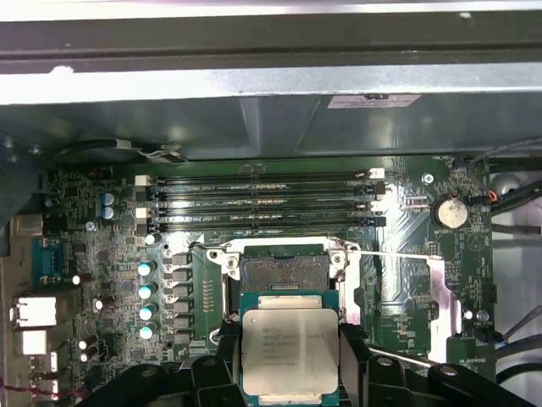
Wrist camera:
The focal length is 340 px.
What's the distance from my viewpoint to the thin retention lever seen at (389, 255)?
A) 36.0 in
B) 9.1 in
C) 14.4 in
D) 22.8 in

B

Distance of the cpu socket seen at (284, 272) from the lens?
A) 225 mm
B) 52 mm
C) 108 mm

A

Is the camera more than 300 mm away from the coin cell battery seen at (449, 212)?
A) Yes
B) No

B

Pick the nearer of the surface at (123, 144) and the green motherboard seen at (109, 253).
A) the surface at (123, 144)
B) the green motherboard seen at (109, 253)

A

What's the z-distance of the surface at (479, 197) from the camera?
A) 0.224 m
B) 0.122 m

A

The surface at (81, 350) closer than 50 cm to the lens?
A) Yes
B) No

A

